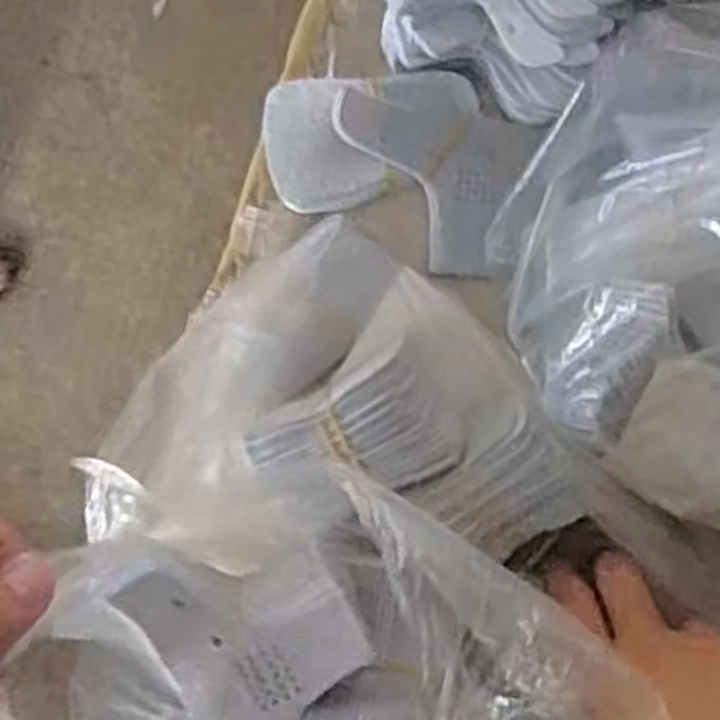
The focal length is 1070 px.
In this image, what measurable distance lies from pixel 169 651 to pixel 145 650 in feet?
0.034

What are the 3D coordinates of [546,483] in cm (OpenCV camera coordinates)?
(8.7, 5.6, 49.3)

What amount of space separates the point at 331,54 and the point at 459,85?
75 mm

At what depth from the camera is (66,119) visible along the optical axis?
1498 mm

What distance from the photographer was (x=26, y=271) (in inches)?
58.12

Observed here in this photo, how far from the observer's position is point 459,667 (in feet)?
1.365

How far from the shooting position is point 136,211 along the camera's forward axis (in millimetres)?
1493

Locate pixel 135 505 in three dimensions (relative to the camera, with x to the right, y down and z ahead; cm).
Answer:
(-9.2, 5.9, 45.9)

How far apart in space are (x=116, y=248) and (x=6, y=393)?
24.0 centimetres

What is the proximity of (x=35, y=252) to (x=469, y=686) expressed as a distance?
3.921 feet

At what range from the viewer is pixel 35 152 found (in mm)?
1495

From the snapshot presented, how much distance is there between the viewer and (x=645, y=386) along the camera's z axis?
17.38 inches

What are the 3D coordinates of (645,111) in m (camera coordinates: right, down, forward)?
(0.134, -0.117, 0.483)

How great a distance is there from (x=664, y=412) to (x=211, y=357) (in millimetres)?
210

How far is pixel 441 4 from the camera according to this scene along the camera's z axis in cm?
51.2

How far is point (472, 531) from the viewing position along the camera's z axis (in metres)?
0.492

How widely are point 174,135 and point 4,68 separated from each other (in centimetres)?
27.3

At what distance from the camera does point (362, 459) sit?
500mm

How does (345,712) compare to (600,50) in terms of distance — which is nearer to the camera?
(345,712)
